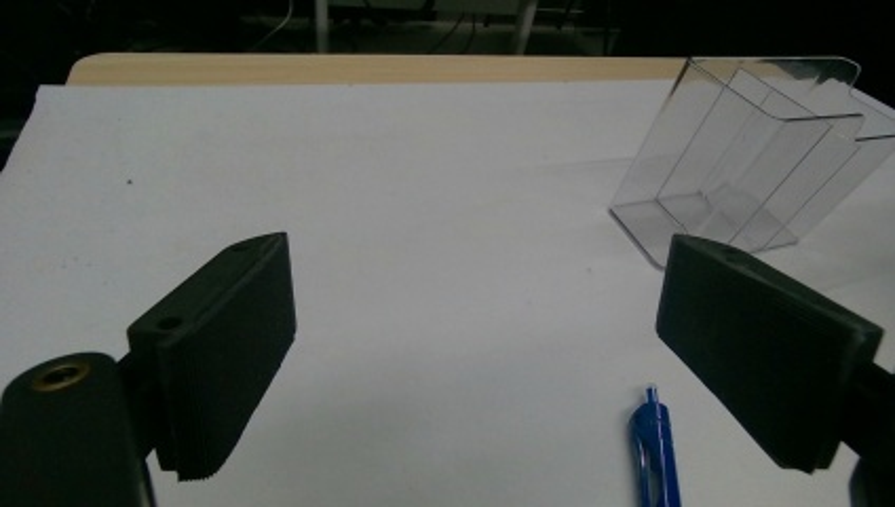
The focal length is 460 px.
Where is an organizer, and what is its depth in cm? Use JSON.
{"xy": [765, 142], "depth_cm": 20.1}
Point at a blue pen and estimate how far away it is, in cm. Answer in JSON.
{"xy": [651, 423], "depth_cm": 19.0}
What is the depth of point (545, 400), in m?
0.197
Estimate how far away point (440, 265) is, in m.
0.242
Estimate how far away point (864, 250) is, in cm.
31.9
